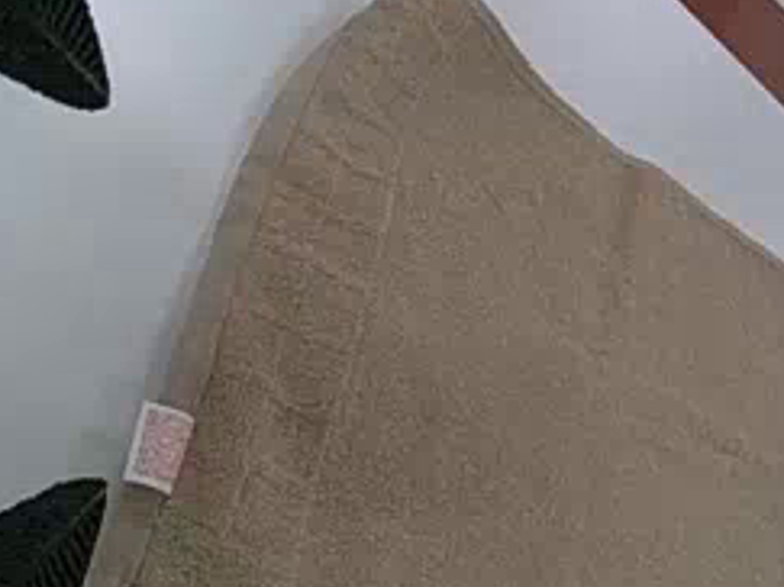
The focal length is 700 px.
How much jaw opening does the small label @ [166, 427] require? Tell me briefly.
Something like 1.7 centimetres.
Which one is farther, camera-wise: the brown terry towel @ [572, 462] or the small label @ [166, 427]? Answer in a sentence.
The more distant is the brown terry towel.
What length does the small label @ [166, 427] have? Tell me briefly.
2.6 centimetres end to end.
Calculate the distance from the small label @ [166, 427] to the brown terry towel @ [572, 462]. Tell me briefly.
Straight line: 19.7 centimetres.
